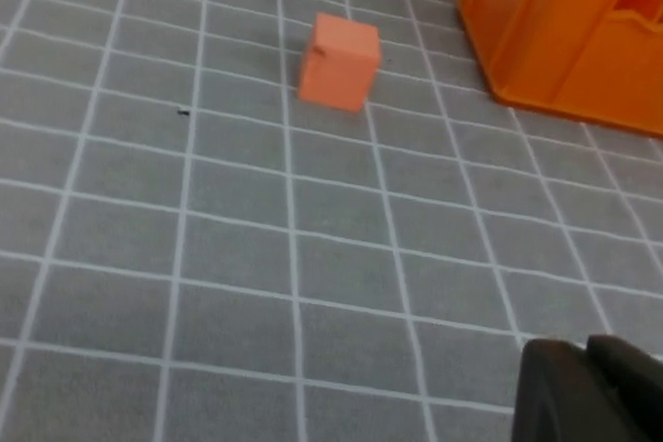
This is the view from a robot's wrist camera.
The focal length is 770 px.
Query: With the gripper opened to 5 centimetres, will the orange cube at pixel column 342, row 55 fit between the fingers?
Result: Yep
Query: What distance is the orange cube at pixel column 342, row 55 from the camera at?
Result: 42 centimetres, roughly.
